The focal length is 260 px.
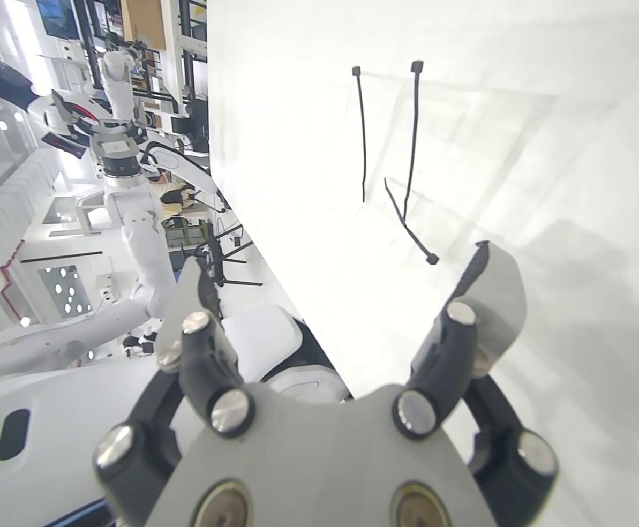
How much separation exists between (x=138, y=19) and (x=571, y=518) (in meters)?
2.158

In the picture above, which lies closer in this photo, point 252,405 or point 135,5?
point 252,405

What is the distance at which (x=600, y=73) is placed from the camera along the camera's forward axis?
86 millimetres

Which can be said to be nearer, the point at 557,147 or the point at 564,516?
the point at 557,147

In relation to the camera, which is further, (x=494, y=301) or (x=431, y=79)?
(x=431, y=79)

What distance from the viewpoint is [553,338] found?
4.66 inches

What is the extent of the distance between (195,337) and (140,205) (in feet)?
2.040

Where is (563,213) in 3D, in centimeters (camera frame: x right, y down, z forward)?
(11.6, -2.4, 10.5)

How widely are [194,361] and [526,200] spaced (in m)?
0.163

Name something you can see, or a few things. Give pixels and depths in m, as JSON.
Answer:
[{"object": "white table", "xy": [547, 84], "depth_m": 0.100}]

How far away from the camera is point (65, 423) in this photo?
15.41 inches

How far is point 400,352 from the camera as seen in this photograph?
0.206m

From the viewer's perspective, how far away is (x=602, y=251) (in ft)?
0.321

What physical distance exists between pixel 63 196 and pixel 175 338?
6476 mm

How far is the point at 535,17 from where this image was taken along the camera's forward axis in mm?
98

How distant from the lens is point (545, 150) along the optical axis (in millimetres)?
106

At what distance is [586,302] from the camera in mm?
105

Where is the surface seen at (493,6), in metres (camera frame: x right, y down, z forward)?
(0.091, -0.134, 0.109)
